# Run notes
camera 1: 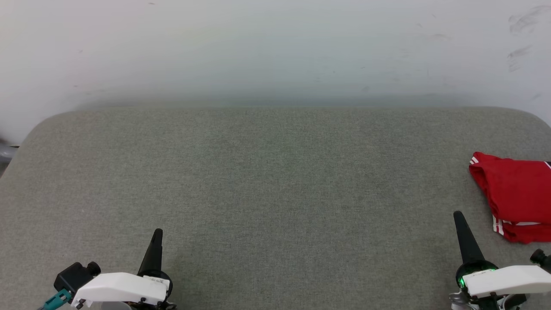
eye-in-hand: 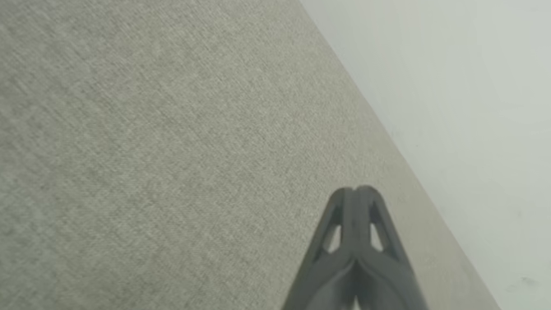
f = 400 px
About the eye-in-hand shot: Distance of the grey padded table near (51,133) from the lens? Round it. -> 17 centimeters
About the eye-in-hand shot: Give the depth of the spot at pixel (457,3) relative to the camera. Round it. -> 54 centimeters
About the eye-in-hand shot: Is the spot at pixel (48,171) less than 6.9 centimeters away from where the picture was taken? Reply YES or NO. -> NO
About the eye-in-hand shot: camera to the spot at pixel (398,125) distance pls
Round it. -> 68 centimeters
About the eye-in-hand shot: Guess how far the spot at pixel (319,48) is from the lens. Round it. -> 37 centimeters
